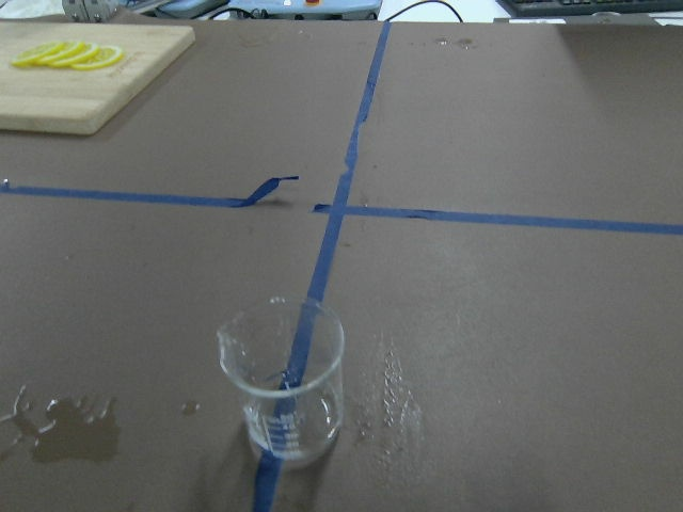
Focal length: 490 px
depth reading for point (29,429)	236 mm
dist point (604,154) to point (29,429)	426 mm
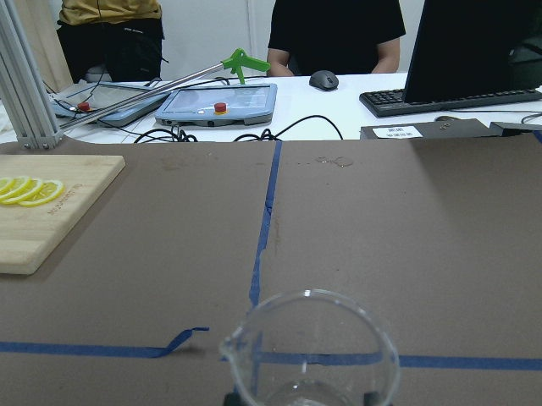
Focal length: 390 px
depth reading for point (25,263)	406 mm
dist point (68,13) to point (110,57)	281 mm
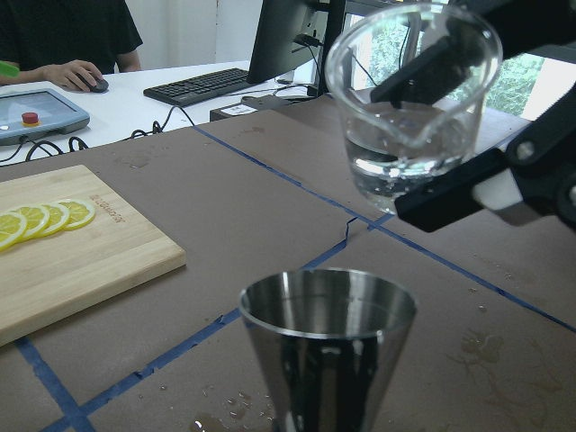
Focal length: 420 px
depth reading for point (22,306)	344 mm
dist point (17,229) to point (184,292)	176 mm
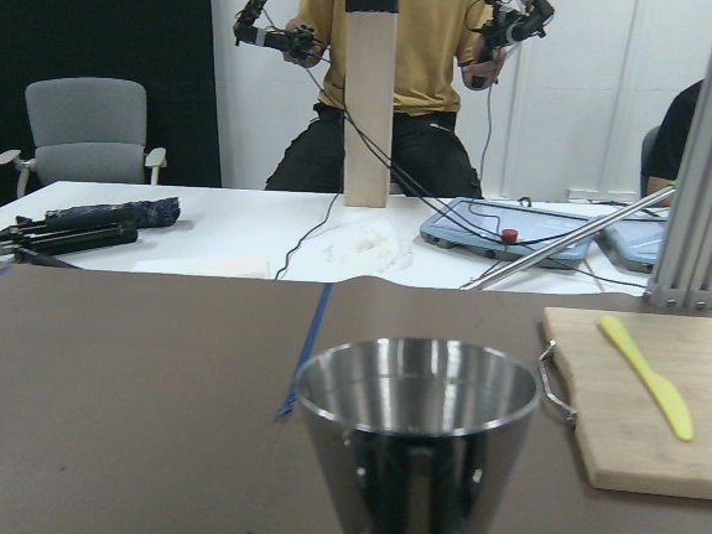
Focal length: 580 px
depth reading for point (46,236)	977 mm
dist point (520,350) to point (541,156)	2107 mm
